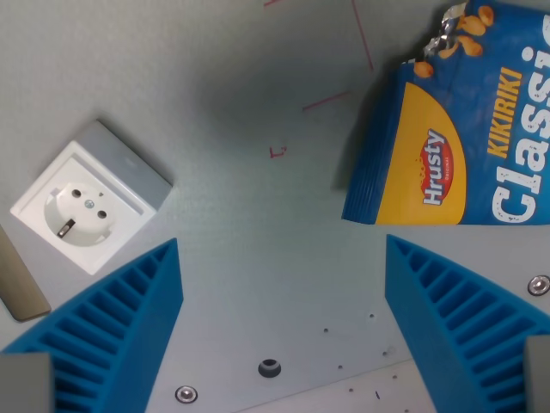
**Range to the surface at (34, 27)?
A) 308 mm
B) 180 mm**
A

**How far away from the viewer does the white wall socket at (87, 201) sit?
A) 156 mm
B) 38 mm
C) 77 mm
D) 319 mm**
D

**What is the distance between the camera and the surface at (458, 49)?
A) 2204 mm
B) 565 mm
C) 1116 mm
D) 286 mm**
D

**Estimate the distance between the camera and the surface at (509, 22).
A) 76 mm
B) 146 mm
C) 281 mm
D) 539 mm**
C

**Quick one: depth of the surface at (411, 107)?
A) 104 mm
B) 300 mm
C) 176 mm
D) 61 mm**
B

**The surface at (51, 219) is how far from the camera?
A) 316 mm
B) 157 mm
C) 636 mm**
A

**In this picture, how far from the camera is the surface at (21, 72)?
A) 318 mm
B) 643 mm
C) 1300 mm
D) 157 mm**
A

